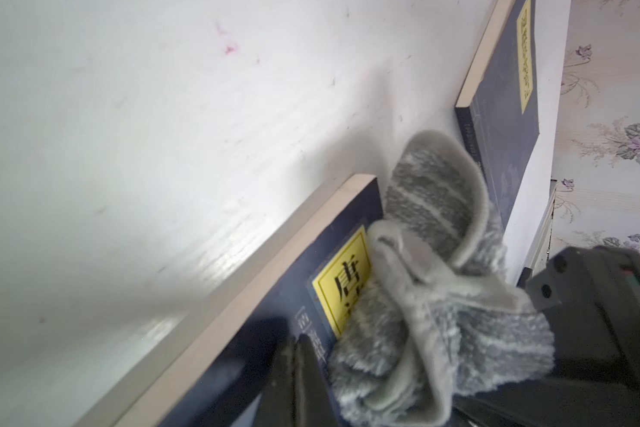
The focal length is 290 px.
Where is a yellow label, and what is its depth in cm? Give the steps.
Position in the image: (339, 282)
Edge pixels: (324, 312), (365, 230)
Span in pixels = sqrt((365 - 324)^2 + (312 - 230)^2) = 92 px
Physical span ≈ 3.4 cm
Distance = focal length * physical span / span in pixels = 290 * 3.4 / 92 = 10.7 cm
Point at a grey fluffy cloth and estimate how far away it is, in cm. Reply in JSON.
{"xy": [445, 332], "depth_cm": 10.6}
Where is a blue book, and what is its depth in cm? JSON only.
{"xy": [307, 304], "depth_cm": 9.8}
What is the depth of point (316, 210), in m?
0.109
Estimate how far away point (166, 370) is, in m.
0.078
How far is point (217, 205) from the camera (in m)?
0.086
